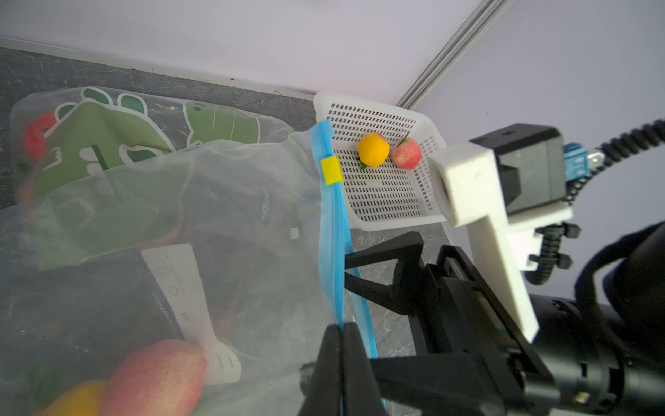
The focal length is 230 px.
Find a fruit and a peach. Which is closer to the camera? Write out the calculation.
Fruit: pixel (372, 146), depth ≈ 51.1 cm
Peach: pixel (407, 153), depth ≈ 56.5 cm
Depths: 51.1 < 56.5
Closer to the camera: fruit
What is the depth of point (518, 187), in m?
0.104
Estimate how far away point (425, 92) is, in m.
0.687
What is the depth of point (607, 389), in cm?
10.3
